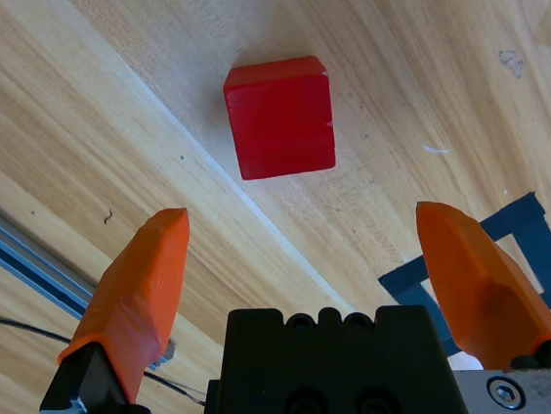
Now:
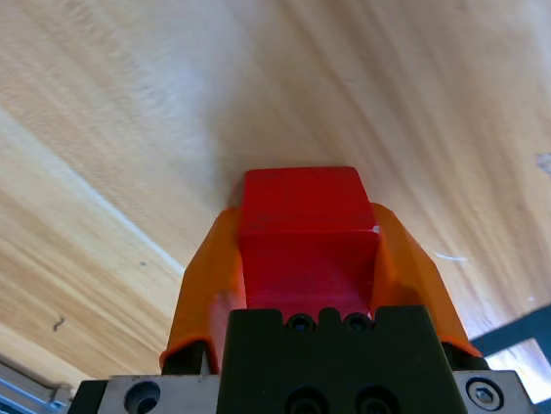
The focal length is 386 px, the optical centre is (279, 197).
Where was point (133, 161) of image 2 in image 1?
[178, 60]
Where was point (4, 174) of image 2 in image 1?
[76, 73]
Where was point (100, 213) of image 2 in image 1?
[149, 108]
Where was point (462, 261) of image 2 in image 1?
[445, 154]
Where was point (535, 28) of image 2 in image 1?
out of view
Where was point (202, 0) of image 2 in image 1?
out of view
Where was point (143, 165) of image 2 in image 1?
[186, 63]
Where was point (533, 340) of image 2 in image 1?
[512, 235]
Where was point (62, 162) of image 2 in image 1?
[122, 62]
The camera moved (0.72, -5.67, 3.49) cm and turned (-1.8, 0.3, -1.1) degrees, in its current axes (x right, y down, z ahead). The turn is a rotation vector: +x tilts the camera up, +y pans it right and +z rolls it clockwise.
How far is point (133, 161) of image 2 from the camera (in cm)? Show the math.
Match in image 1: (178, 60)
Lens distortion: small
Without the rotation = (178, 60) rotated by (1.8, -0.3, 1.1) degrees = (177, 44)
Parallax in y = 44 - 161 = -117 px
Pixels from centre = 44 - 197 = -153 px
Depth = (focal length * move down - pixels from centre * move ahead) / parallax = (386 * (-5.67) - (-153) * 3.49) / (-117) = (-2188.62 - (-533.97)) / (-117) = -1654.65 / (-117) = 14.1 cm
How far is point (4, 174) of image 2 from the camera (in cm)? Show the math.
Match in image 1: (76, 73)
Lens distortion: small
Without the rotation = (76, 73) rotated by (1.8, -0.3, 1.1) degrees = (74, 55)
Parallax in y = 55 - 174 = -119 px
Pixels from centre = 55 - 197 = -142 px
Depth = (focal length * move down - pixels from centre * move ahead) / parallax = (386 * (-5.67) - (-142) * 3.49) / (-119) = (-2188.62 - (-495.58)) / (-119) = -1693.04 / (-119) = 14.2 cm
